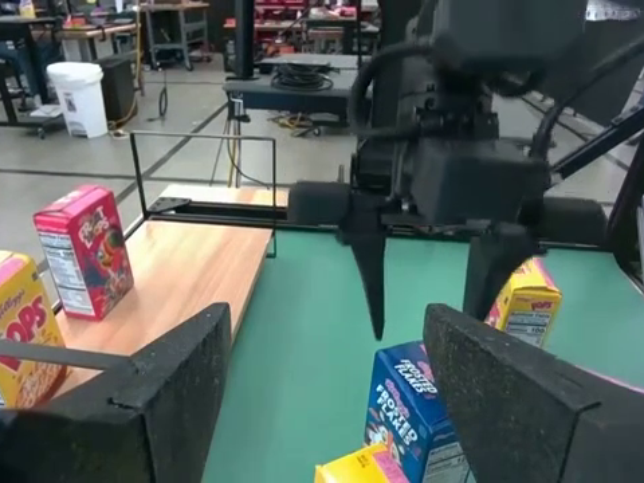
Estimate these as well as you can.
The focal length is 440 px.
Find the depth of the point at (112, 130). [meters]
3.80
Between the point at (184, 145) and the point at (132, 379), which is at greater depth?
point at (184, 145)
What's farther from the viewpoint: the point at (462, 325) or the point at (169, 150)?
point at (169, 150)
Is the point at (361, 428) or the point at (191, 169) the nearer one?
point at (361, 428)
